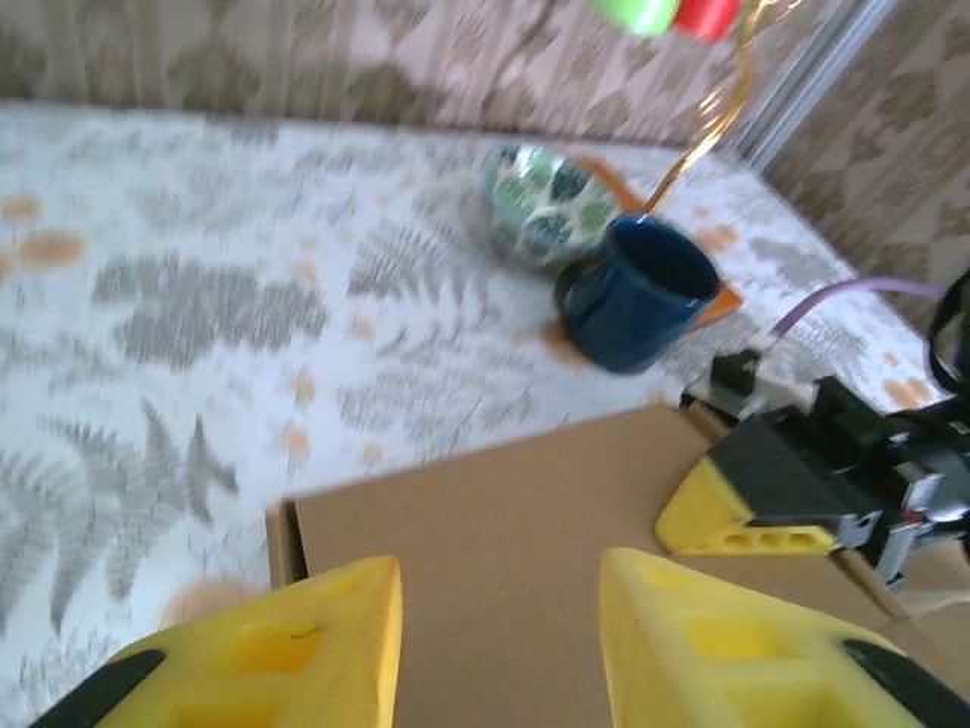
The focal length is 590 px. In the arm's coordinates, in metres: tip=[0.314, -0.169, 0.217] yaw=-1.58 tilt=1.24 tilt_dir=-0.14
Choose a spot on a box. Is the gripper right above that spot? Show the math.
Box: at (500, 531)
Where the gripper would land: below the picture
Offset right in the picture: about 0.046 m
Offset up in the picture: about 0.080 m
Picture right, in the arm's axes = (cos(yaw), sin(yaw)) = (cos(-1.58), sin(-1.58)) = (-0.009, -1.000)
Picture up, in the arm's axes = (-sin(yaw), cos(yaw)) = (1.000, -0.009)
Move = offset right * picture right + offset up * picture up = 0.046 * (-0.009, -1.000) + 0.080 * (1.000, -0.009) = (0.080, -0.047) m
Target = tip + move = (0.314, -0.169) + (0.080, -0.047) = (0.394, -0.216) m
Distance to move = sqrt(0.080^2 + (-0.047)^2) = 0.093 m
Lined up (within 0.02 m)? 0.093 >= 0.02, so no
